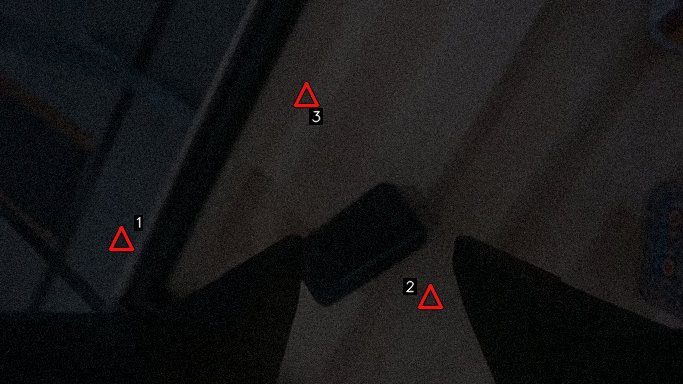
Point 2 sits 21.0 centimeters from the camera.
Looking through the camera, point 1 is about 134.0 centimeters away.
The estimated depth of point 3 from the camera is 23.9 centimeters.
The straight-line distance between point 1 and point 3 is 141.0 centimeters.
